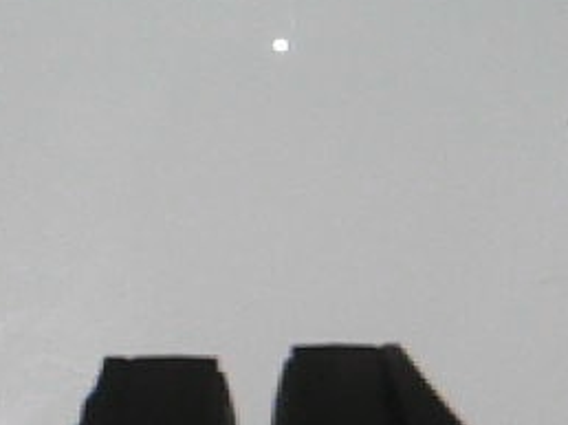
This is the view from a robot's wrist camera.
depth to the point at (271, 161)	485 mm.
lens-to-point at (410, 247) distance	450 mm.
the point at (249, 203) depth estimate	465 mm.
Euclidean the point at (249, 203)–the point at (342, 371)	356 mm.
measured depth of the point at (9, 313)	418 mm.
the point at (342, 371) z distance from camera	110 mm.
